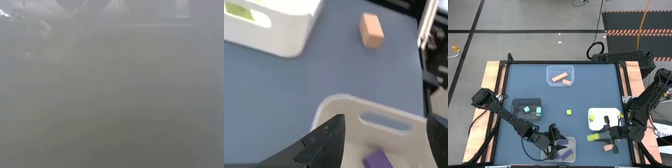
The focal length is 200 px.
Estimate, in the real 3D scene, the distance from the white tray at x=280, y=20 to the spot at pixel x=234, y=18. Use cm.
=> 5.6 cm
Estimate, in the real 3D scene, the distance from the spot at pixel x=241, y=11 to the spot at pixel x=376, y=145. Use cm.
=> 22.0 cm
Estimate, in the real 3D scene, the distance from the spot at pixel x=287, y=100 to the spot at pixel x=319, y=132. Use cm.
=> 18.0 cm
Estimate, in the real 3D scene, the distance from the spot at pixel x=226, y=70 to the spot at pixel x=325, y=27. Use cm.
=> 16.9 cm
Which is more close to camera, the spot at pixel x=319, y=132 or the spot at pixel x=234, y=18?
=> The spot at pixel x=319, y=132
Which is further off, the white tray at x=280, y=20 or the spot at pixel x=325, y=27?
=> The spot at pixel x=325, y=27
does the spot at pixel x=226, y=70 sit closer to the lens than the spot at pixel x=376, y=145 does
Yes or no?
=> No
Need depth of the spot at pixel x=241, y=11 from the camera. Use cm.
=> 25.1 cm
